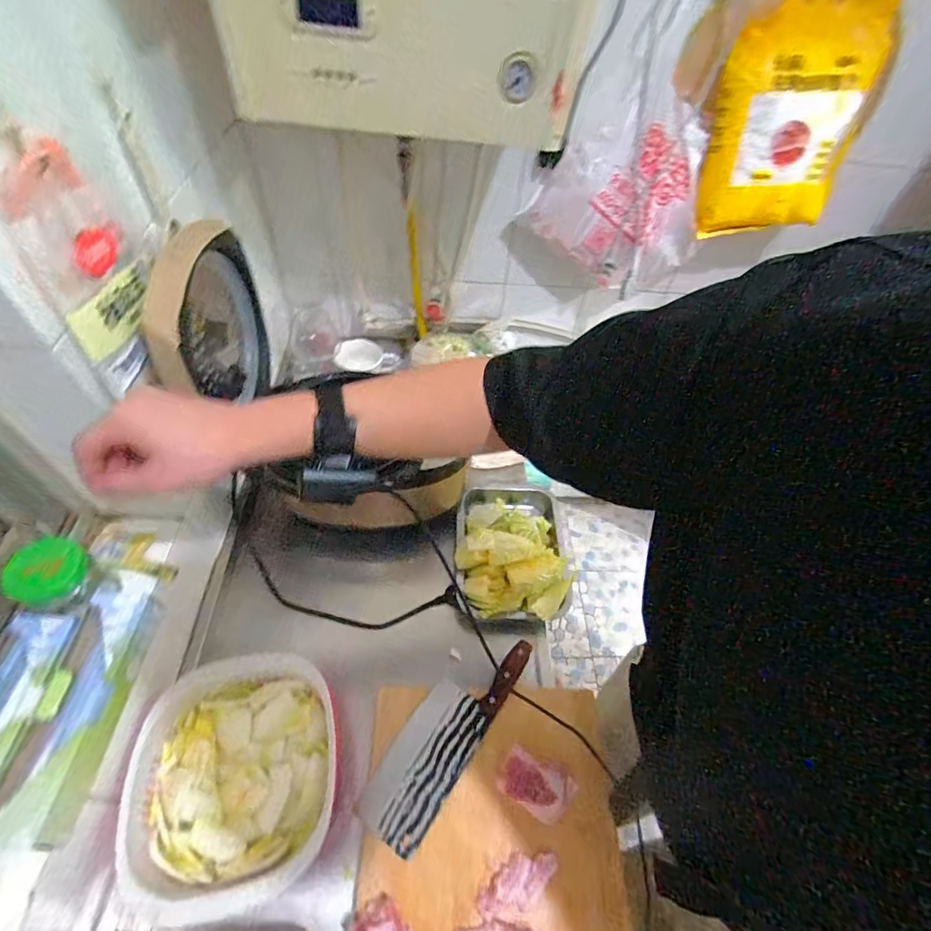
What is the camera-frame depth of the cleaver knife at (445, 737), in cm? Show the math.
Edges: (522, 640), (395, 854)
Real size across the view: about 35.4 cm
Size in the image = sqrt((522 - 395)^2 + (854 - 640)^2) = 249 px
Focal length: about 460 px
Distance from the camera = focal length * real size / size in the image = 460 * 35.4 / 249 = 65.4 cm
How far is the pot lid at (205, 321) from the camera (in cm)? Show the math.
Edges: (187, 223), (234, 401)
Real size across the view: about 24.4 cm
Size in the image = sqrt((234 - 187)^2 + (401 - 223)^2) = 184 px
Distance from the camera = focal length * real size / size in the image = 460 * 24.4 / 184 = 61.0 cm
